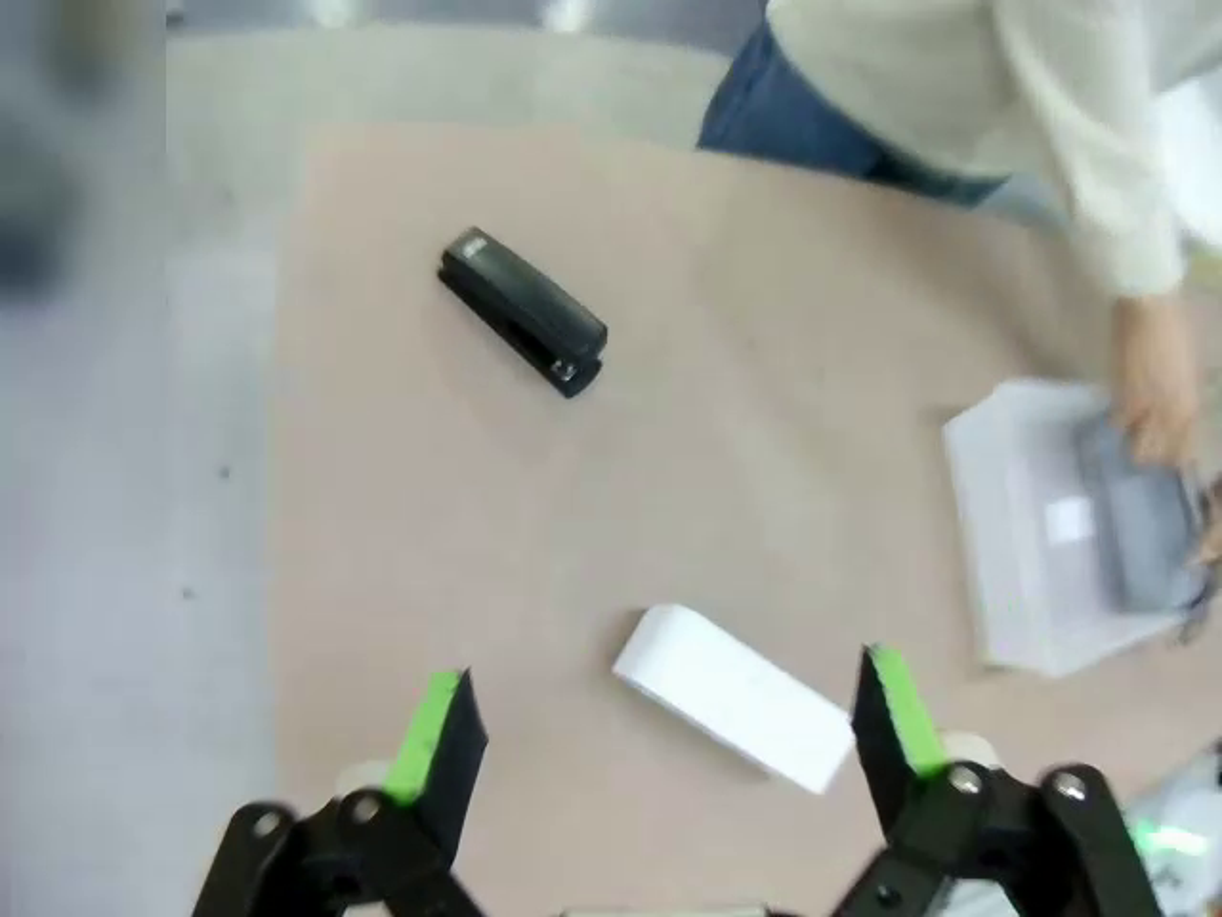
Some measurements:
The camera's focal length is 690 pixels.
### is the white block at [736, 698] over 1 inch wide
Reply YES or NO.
YES.

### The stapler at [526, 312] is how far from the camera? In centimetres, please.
About 38.8 centimetres.

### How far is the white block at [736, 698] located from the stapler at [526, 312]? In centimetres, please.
About 24.5 centimetres.

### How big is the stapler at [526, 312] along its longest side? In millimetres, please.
About 124 millimetres.

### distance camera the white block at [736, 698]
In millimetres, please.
About 346 millimetres.

